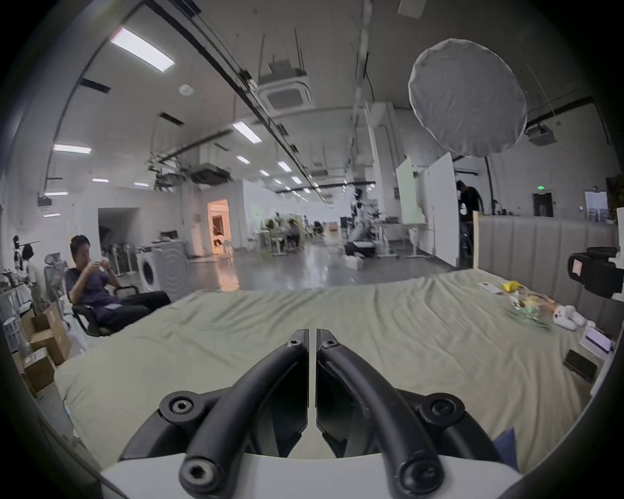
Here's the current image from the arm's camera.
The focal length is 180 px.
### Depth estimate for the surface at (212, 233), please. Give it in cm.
Maybe 674.7 cm.

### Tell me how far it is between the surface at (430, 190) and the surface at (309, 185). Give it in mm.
Just about 5420 mm.

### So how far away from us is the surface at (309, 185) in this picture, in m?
7.586 m, roughly.

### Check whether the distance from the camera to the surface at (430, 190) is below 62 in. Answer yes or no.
No.

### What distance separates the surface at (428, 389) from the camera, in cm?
It's roughly 27.6 cm from the lens.

